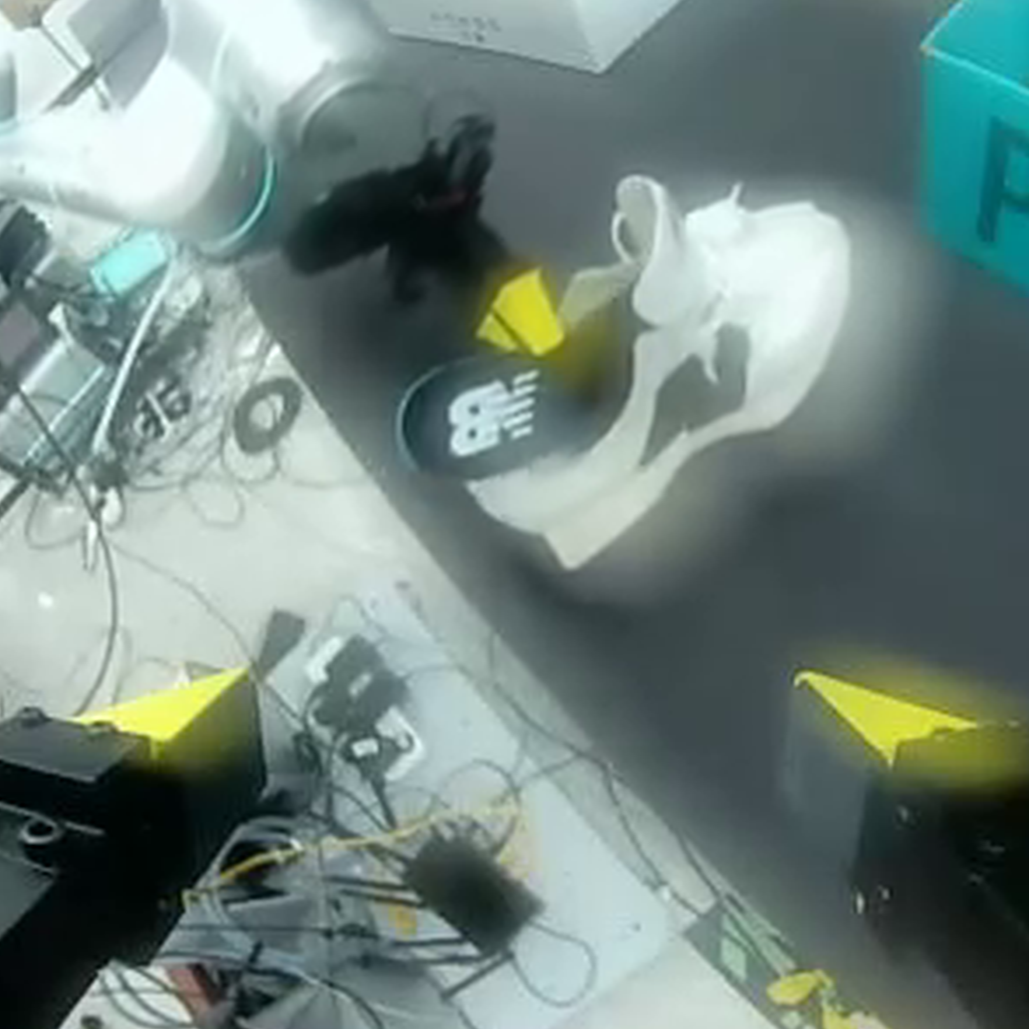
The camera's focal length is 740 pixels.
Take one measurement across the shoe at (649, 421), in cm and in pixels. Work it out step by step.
Physical size ≈ 24.7 cm
Edge pixels: (576, 568), (755, 211)
Apparent size = √((755 - 576)² + (568 - 211)²) = 399 px
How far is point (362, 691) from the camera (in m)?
1.125
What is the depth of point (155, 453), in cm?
181.6
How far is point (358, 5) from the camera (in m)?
0.962
